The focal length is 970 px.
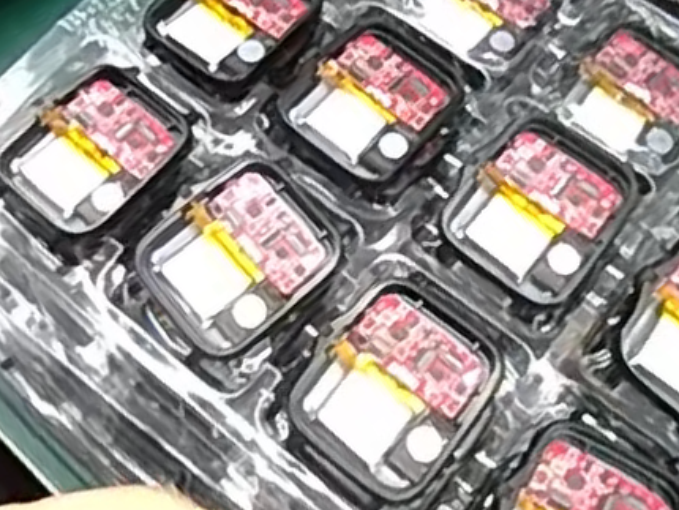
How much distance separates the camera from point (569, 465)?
217mm

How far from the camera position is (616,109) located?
268mm

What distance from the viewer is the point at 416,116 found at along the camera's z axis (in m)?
0.253

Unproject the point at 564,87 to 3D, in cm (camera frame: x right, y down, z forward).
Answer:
(6.4, -4.7, 26.9)

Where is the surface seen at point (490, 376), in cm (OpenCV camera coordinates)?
(3.4, 2.7, 22.3)

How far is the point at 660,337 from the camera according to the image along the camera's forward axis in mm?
230

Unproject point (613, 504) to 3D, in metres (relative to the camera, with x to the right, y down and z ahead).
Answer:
(0.059, 0.053, 0.215)

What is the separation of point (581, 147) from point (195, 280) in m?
0.102

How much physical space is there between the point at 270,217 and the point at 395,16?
0.232 feet

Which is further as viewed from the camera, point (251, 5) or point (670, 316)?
point (251, 5)

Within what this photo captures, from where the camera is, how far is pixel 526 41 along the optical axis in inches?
10.81

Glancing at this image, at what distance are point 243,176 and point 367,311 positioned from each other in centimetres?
4.6

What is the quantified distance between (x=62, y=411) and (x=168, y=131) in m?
0.103

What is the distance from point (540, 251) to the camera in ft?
0.778

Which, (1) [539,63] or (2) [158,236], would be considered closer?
(2) [158,236]

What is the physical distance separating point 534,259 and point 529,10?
0.278ft

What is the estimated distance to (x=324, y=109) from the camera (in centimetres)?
25.3

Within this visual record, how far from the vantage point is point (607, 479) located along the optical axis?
0.711ft

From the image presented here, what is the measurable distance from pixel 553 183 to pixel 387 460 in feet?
0.259

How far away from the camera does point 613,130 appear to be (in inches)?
10.43

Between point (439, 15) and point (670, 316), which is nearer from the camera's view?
point (670, 316)
